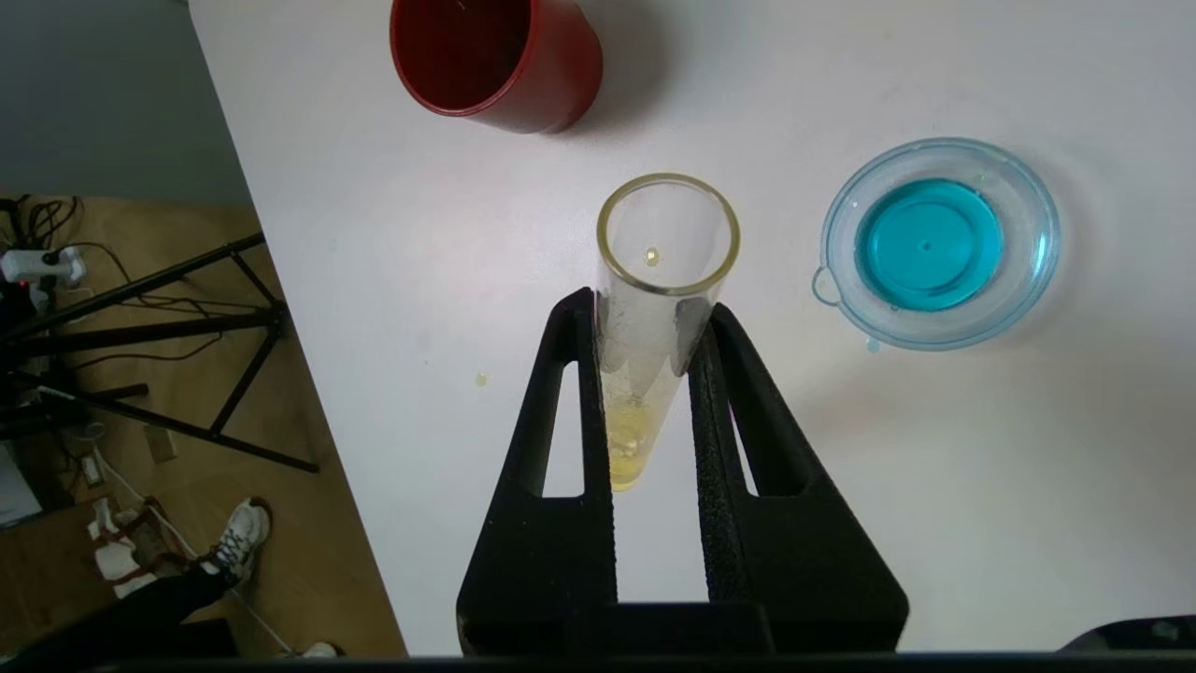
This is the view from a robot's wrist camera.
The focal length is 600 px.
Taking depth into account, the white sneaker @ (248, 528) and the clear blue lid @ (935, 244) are 1898 millimeters apart.
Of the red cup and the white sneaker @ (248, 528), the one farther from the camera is the white sneaker.
